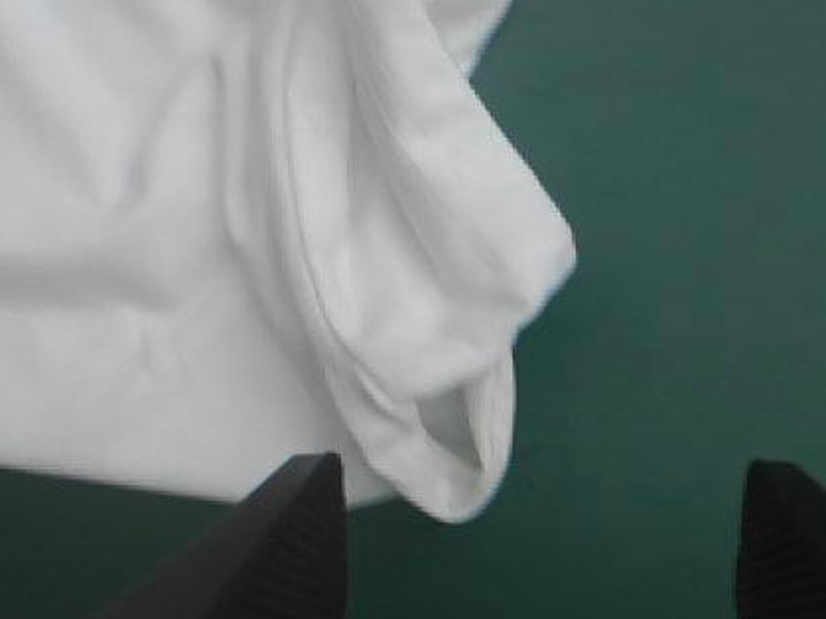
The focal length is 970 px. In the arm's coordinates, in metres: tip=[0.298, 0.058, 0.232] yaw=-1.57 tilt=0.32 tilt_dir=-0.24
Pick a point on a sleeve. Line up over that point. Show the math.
Sleeve: pixel (438, 239)
Going straight down, the gripper lands at: (492, 360)
Error right in the image ~ -0.015 m
Error up in the image ~ 0.033 m
Image right, in the arm's axes = (cos(yaw), sin(yaw)) = (cos(-1.57), sin(-1.57)) = (0.001, -1.000)
Image up, in the arm's axes = (-sin(yaw), cos(yaw)) = (1.000, 0.001)
Move = error right * image right + error up * image up = -0.015 * (0.001, -1.000) + 0.033 * (1.000, 0.001) = (0.033, 0.015) m
New position = tip + move = (0.298, 0.058) + (0.033, 0.015) = (0.331, 0.073) m
Distance to move = sqrt(0.033**2 + 0.015**2) = 0.036 m
Lined up to begin with (within 0.02 m)? 0.036 >= 0.02, so no
